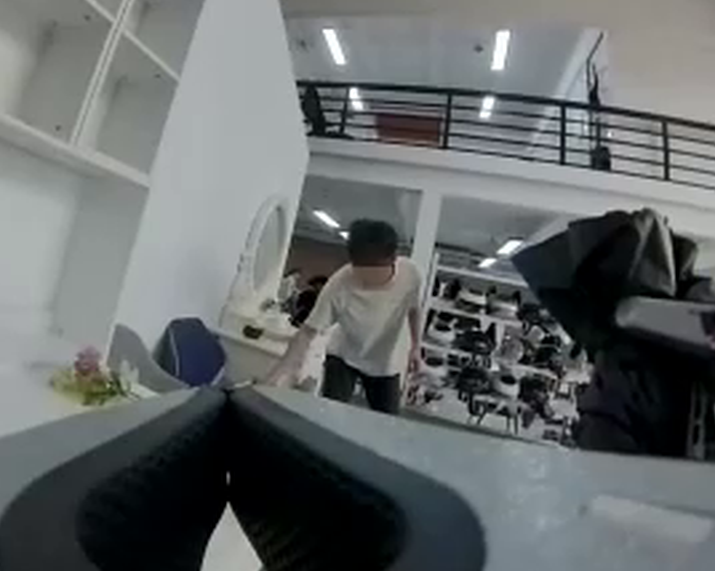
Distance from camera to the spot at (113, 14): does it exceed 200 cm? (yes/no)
No

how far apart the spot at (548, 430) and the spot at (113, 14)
552 cm

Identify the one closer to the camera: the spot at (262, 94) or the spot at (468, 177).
The spot at (262, 94)

